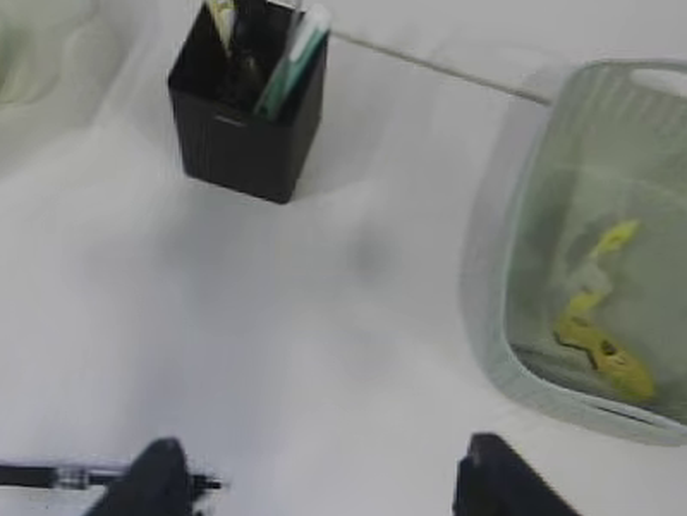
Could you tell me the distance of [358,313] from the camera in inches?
20.91

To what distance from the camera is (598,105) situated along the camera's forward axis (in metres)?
0.527

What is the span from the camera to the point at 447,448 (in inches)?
19.75

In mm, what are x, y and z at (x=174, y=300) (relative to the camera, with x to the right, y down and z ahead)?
(-107, 27, 528)

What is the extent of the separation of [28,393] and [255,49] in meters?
0.245

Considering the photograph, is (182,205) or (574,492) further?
(182,205)

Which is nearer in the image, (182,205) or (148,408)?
(148,408)

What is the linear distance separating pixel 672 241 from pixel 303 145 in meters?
0.249

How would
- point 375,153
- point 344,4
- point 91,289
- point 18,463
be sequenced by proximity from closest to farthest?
point 18,463
point 91,289
point 375,153
point 344,4

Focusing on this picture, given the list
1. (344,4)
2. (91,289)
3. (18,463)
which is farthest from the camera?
(344,4)

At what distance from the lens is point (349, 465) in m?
0.495

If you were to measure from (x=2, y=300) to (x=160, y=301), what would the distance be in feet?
0.318

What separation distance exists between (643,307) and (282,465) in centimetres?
24.8

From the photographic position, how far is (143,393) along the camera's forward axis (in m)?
0.504

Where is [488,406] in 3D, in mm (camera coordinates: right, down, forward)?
(88, 90, 513)

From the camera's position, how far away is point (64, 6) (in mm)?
574

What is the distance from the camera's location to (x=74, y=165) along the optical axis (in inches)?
22.05

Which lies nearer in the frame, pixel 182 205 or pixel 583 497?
pixel 583 497

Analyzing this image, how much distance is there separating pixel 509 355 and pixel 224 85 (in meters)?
0.232

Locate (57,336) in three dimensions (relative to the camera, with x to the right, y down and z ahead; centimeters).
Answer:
(-17.6, 4.8, 51.4)

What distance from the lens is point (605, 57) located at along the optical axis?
0.613 metres

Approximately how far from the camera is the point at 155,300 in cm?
52.7

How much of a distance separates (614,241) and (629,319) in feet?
0.165
